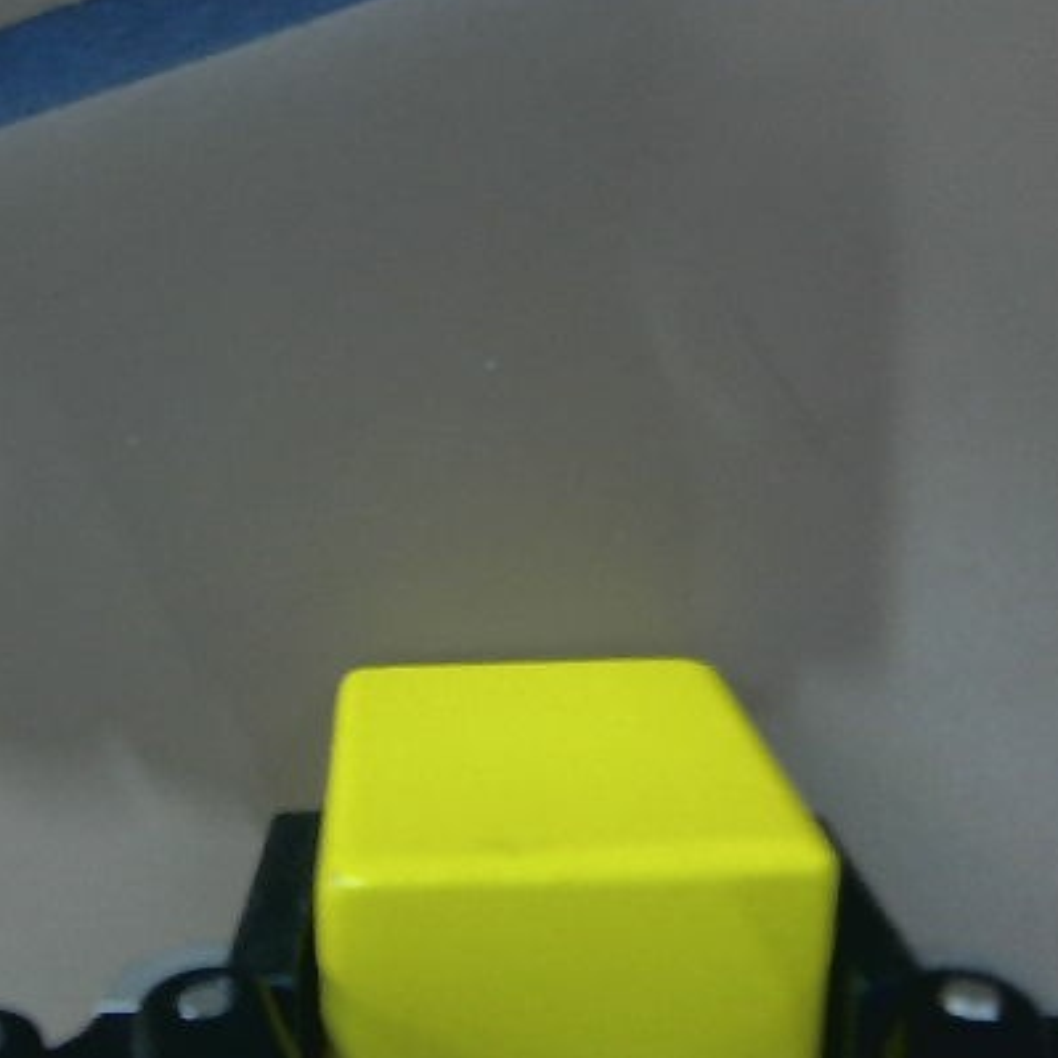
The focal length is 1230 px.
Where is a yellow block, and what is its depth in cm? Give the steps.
Position in the image: (563, 868)
Opposite edges: (314, 888), (841, 888)
Apparent span = 841 − 314 = 527 px
True span ≈ 5.0 cm
Distance from the camera = focal length × true span / apparent span = 1230 × 5.0 / 527 = 11.7 cm
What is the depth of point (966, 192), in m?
0.149
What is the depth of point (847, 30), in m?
0.144
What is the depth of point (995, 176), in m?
0.148
